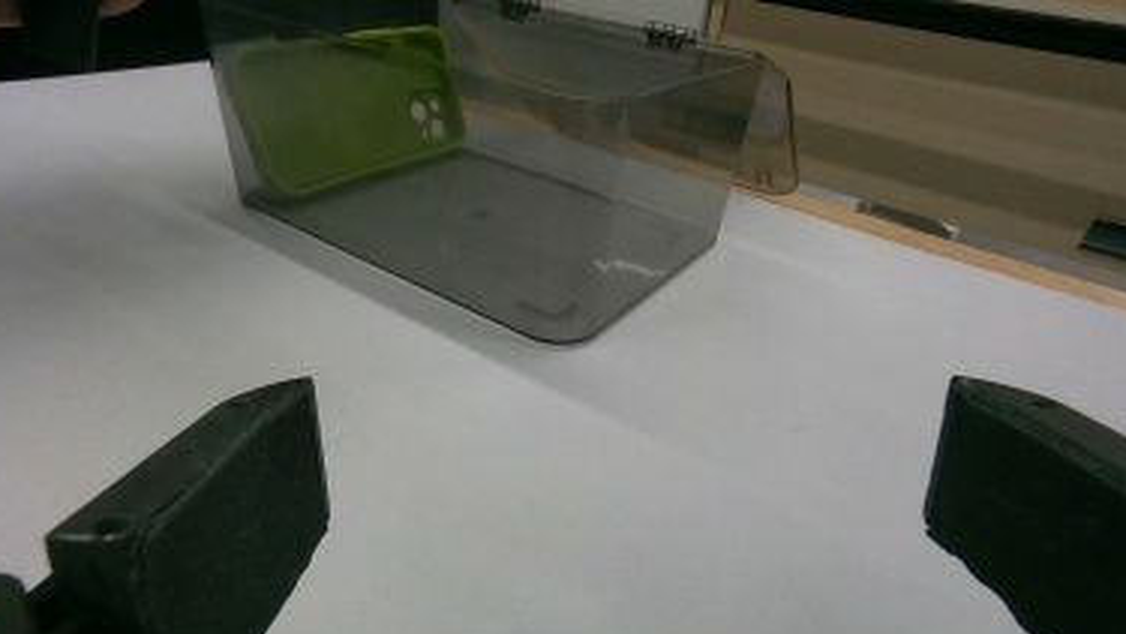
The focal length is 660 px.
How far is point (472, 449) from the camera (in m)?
0.215
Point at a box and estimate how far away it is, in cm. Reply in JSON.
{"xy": [496, 142], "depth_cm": 23.4}
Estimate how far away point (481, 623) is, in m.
0.165
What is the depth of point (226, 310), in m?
0.267
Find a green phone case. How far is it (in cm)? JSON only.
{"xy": [346, 103], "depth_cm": 26.7}
